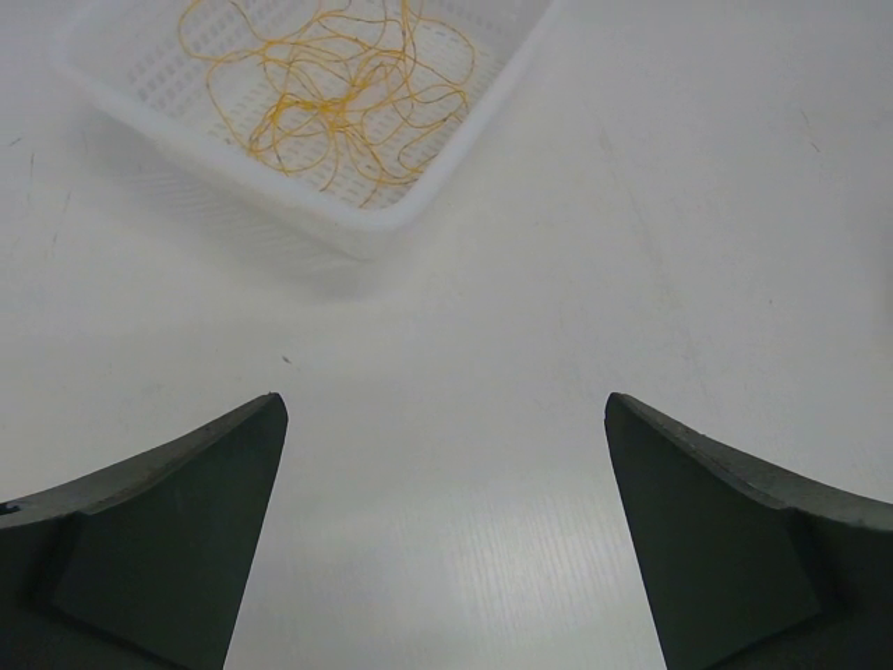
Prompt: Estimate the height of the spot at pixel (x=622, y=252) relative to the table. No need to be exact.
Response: 0 cm

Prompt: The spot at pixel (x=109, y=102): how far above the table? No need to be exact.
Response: 10 cm

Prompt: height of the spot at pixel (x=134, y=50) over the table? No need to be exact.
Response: 8 cm

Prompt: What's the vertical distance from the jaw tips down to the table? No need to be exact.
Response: 21 cm

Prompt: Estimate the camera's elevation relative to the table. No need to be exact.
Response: 35 cm

